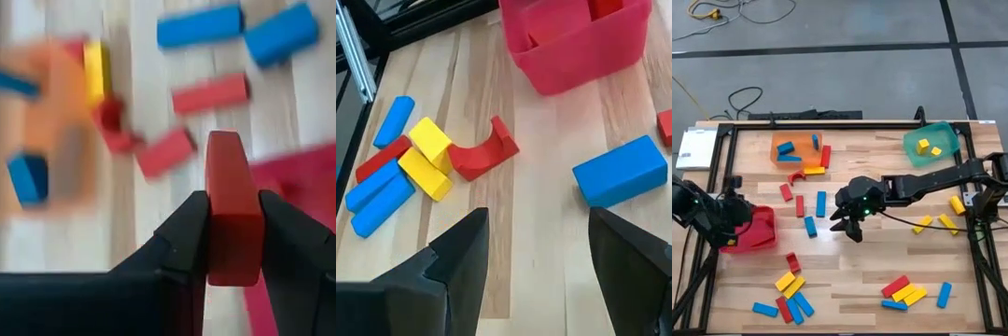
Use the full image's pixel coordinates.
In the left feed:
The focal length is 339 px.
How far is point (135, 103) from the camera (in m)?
0.375
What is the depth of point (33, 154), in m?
0.404
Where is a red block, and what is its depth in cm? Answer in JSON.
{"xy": [229, 184], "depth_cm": 11.2}
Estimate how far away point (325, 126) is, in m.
0.297
